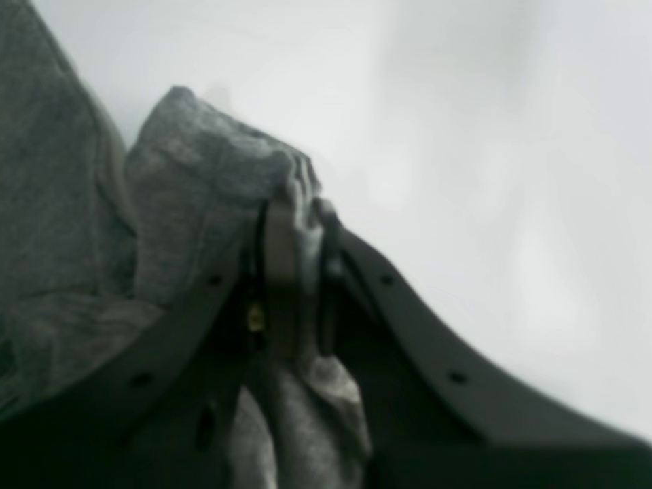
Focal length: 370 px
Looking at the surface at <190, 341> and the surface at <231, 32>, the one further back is the surface at <231, 32>.
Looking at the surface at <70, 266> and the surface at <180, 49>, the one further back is the surface at <180, 49>.
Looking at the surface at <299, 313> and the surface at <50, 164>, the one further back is the surface at <50, 164>.
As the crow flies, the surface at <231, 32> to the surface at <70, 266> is 10.7 centimetres.
